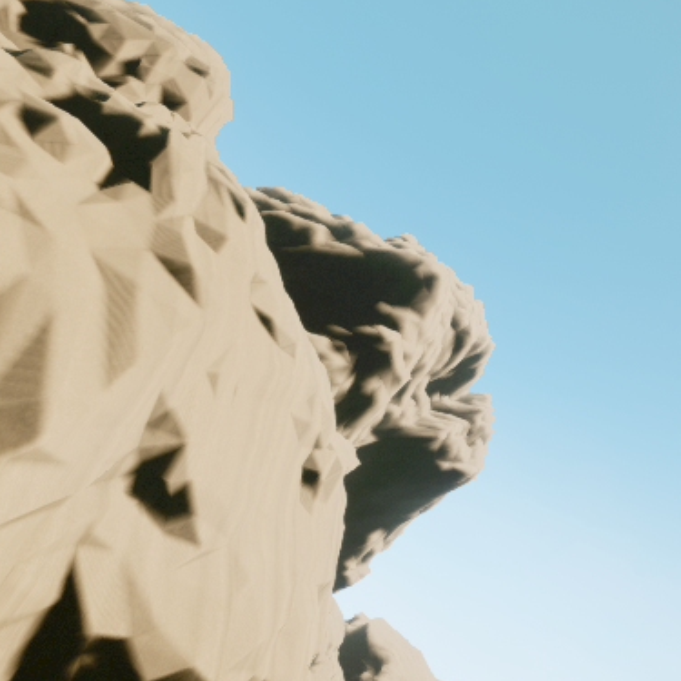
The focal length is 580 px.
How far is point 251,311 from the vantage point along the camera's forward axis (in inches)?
474

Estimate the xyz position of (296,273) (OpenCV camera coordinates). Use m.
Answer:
(-2.33, -3.49, 31.50)

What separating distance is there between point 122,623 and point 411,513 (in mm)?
39789

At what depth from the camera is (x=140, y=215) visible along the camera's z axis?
10.6m

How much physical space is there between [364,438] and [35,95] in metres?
27.2

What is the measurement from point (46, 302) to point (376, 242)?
2910cm

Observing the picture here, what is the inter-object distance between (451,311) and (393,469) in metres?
11.3

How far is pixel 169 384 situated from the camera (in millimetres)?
8798

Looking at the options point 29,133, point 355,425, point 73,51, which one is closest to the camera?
point 29,133

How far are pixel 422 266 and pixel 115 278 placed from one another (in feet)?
89.2

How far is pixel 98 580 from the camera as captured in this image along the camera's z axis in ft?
26.2

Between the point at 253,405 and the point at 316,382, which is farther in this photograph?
the point at 316,382

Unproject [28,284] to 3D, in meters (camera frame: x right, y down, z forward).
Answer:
(-4.01, -0.70, 7.44)

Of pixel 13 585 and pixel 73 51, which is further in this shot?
pixel 73 51

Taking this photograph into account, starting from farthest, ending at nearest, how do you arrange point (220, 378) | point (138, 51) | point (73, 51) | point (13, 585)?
point (138, 51), point (73, 51), point (220, 378), point (13, 585)

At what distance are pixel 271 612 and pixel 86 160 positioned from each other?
925 cm

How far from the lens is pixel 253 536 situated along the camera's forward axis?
36.9 ft

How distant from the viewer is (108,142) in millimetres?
12765

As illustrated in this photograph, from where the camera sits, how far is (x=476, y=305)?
42961 mm

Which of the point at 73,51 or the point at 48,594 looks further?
the point at 73,51

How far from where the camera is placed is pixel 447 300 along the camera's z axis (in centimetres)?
3914

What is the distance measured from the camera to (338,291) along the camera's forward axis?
31.7 meters

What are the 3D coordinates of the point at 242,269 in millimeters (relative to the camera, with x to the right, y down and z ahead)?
(-2012, -1411, 12039)
